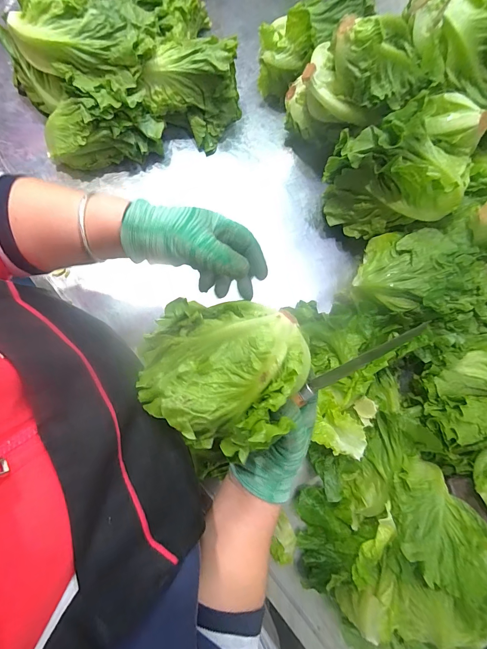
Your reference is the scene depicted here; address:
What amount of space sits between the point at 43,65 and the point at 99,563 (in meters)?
0.599

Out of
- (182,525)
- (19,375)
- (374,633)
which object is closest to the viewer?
(19,375)

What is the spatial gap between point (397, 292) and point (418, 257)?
0.158 feet

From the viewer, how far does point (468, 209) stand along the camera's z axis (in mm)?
422

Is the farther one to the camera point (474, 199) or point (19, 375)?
point (474, 199)

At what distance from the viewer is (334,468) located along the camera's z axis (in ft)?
1.395

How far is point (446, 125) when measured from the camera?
1.315 feet

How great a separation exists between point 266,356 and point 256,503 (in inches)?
6.00

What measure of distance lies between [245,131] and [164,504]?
21.89 inches

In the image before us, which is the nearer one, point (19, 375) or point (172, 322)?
point (19, 375)

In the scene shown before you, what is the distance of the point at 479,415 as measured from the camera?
40.5cm

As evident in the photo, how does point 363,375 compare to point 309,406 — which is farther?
point 363,375

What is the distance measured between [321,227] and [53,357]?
1.431 ft

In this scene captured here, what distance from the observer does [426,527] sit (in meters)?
0.375

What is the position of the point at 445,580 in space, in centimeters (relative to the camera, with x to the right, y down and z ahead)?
(20.7, 26.6, 35.3)

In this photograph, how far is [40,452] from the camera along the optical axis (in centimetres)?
19.2

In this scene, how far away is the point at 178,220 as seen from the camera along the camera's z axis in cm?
26.8

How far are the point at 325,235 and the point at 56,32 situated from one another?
466mm

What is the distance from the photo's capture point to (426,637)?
0.378 meters

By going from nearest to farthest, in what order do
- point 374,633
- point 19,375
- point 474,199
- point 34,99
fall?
point 19,375, point 374,633, point 474,199, point 34,99

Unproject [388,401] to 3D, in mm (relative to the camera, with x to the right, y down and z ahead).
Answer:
(195, 105, 460)

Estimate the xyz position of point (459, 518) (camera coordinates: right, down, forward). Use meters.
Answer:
(0.241, 0.219, 0.385)

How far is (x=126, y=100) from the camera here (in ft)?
1.440
